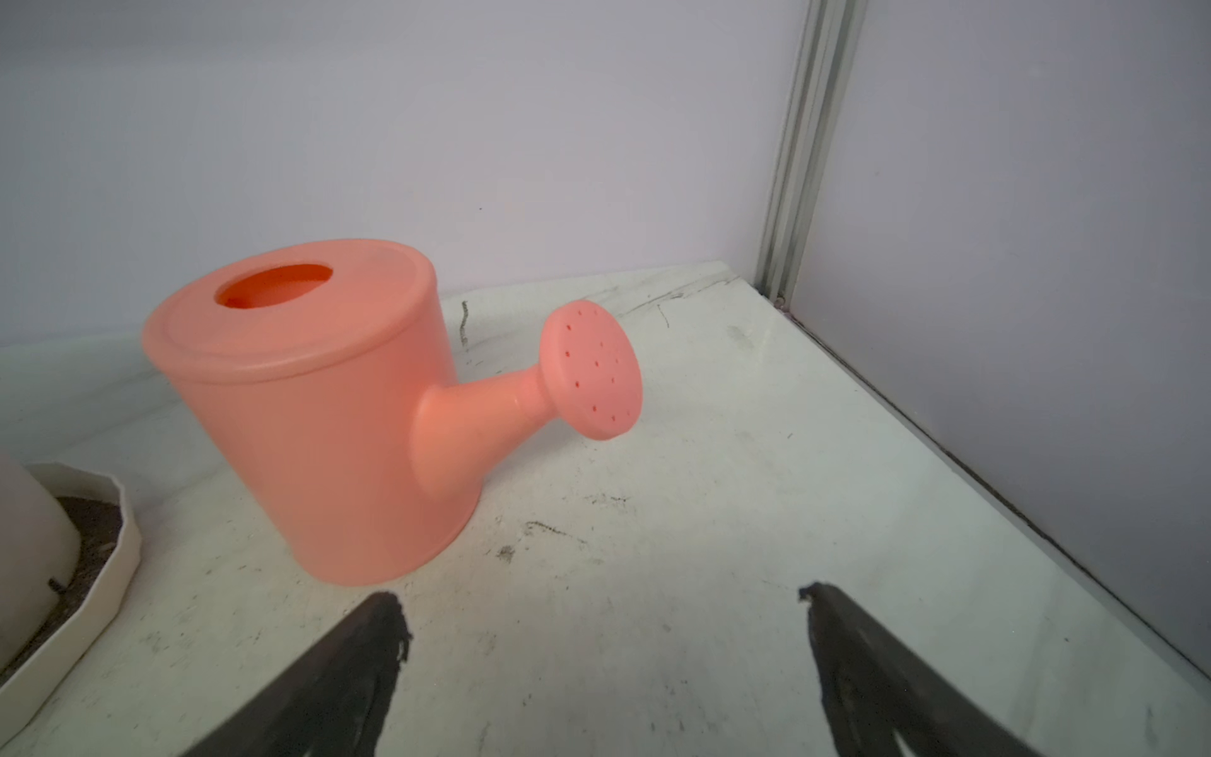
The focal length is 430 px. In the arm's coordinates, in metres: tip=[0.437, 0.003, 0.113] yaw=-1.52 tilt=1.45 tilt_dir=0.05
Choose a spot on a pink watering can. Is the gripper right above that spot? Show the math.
Pink watering can: at (328, 420)
Spot straight below the gripper: below the picture
Gap right in the picture ≈ -0.087 m
Gap up in the picture ≈ 0.059 m
Picture right, in the arm's axes = (cos(yaw), sin(yaw)) = (cos(-1.52), sin(-1.52)) = (0.051, -0.999)
Picture up, in the arm's axes = (-sin(yaw), cos(yaw)) = (0.999, 0.051)
Move = gap right * picture right + gap up * picture up = -0.087 * (0.051, -0.999) + 0.059 * (0.999, 0.051) = (0.055, 0.090) m
Goal = tip + move = (0.437, 0.003) + (0.055, 0.090) = (0.492, 0.093) m
Length of the move = sqrt(0.055^2 + 0.090^2) = 0.105 m
Lined up (within 0.02 m)? 0.105 >= 0.02, so no
